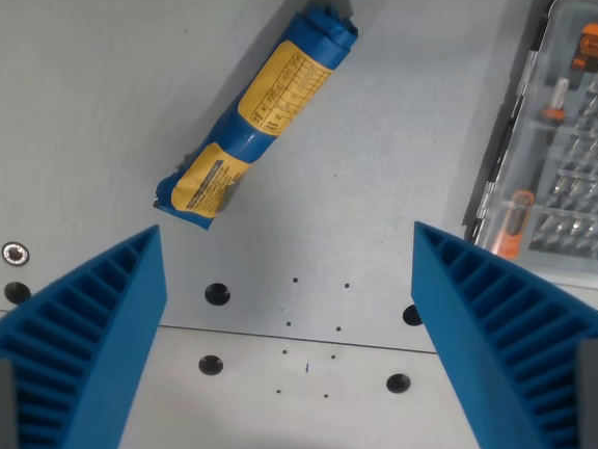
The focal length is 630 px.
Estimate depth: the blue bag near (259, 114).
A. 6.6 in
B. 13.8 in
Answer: B
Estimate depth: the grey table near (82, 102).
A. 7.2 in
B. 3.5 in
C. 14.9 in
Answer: C
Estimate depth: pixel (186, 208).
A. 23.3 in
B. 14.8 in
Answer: B
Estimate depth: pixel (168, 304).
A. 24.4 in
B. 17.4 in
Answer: B
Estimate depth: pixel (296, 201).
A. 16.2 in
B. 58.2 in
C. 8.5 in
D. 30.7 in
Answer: A
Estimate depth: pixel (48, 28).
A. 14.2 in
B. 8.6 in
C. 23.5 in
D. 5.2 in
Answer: A
